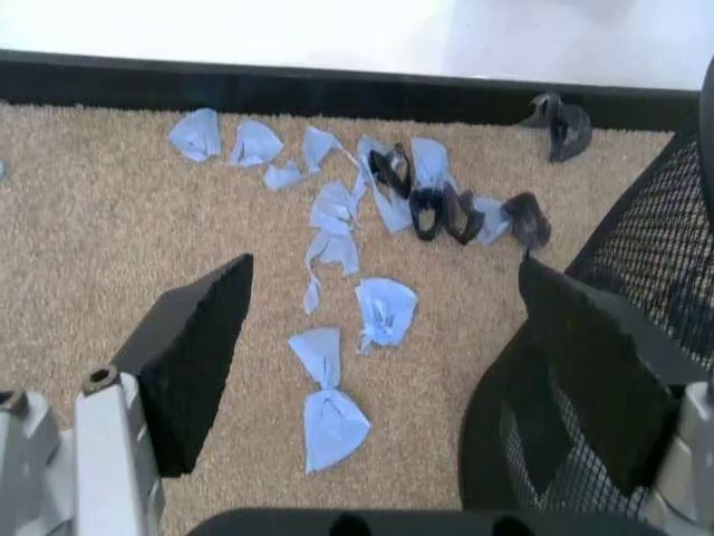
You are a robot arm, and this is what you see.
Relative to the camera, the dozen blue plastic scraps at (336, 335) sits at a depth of 13.8 in.
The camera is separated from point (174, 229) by 14.8 in.
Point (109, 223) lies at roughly 14.5 in from the camera.
